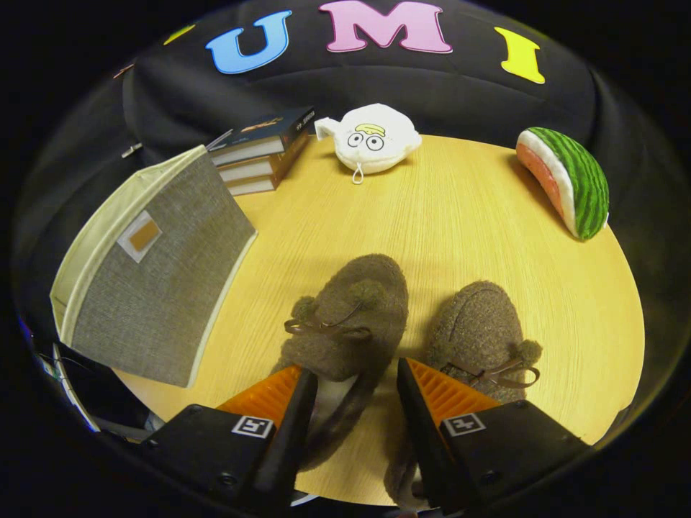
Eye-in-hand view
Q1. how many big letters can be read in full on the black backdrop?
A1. Three letters can be read in full.

Q2. Which has the larger depth value, the spot at pixel (499, 259) or the storage box at (160, 280)?
A2. spot at pixel (499, 259)

Q3. Which object has the greater depth, the spot at pixel (318, 127) or the spot at pixel (328, 106)?
A3. spot at pixel (328, 106)

Q4. What distance is the white plush toy at (372, 137) from the camera at? (in cm)
A4. 34.1

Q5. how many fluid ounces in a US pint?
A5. There are 16 US fluid ounces in a US pint.

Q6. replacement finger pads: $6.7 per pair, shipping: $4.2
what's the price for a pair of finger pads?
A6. A pair of finger pads costs $6.7.

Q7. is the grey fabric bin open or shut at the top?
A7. open

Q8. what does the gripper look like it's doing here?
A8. It looks like it's reaching for or handling the brown fuzzy shoes on the table.

Q9. Please report the distance between the lens and the round wooden table at (470, 216). (in cm)
A9. 30.1

